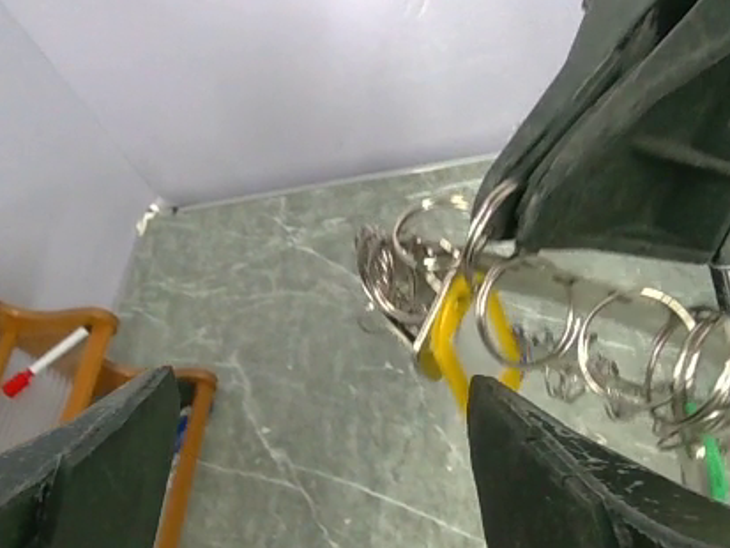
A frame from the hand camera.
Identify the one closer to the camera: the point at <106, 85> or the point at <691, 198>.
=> Looks like the point at <691, 198>.
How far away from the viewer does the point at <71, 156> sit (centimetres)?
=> Depth: 86.8 cm.
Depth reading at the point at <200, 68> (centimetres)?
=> About 83.4 cm from the camera.
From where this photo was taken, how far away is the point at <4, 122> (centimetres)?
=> I'd estimate 76.9 cm.
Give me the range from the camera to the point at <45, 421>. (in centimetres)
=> Its depth is about 72.8 cm.
